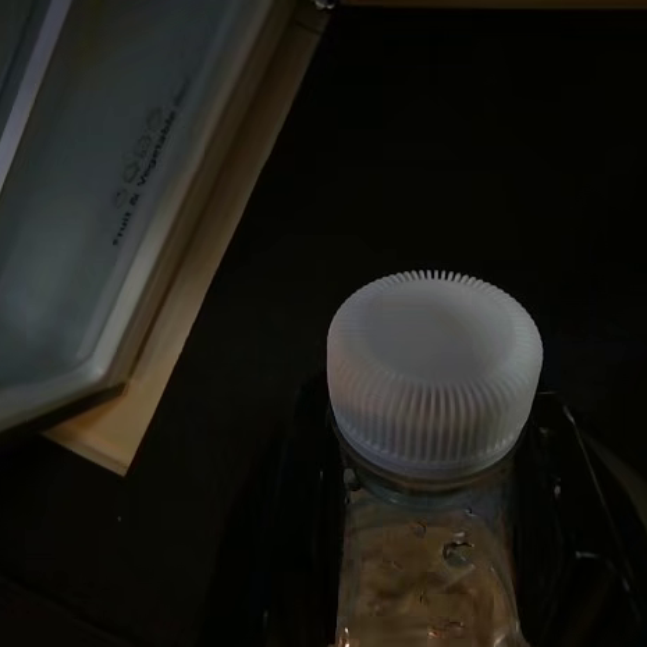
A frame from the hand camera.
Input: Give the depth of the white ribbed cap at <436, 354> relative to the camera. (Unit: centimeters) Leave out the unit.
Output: 7.0
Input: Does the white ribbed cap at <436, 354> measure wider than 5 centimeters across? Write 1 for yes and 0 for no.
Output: 0
